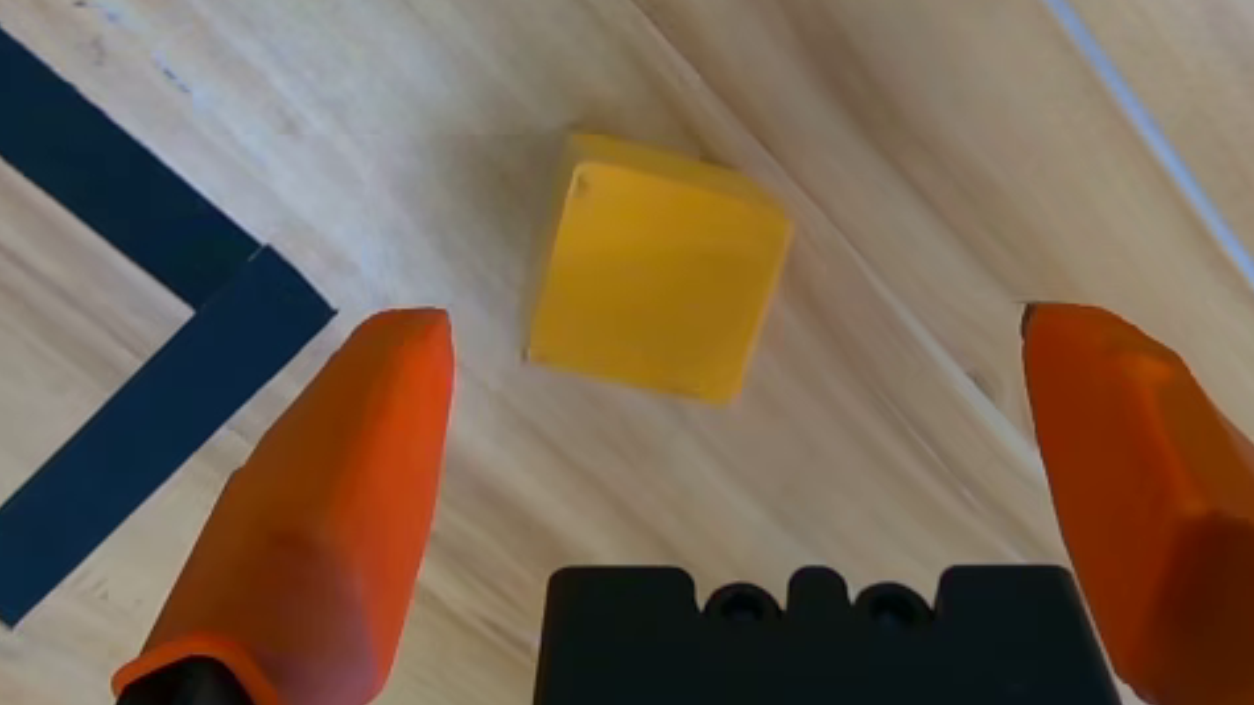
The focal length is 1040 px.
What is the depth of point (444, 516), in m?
0.232
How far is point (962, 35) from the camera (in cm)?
21.8
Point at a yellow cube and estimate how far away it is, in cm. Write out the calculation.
Position in the image: (666, 246)
Edge pixels: (548, 245), (772, 295)
Apparent span = √((772 - 548)² + (295 - 245)²) = 230 px
Actual span ≈ 4.1 cm
Distance from the camera = focal length · actual span / apparent span = 1040 · 4.1 / 230 = 18.5 cm
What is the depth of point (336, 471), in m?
0.108
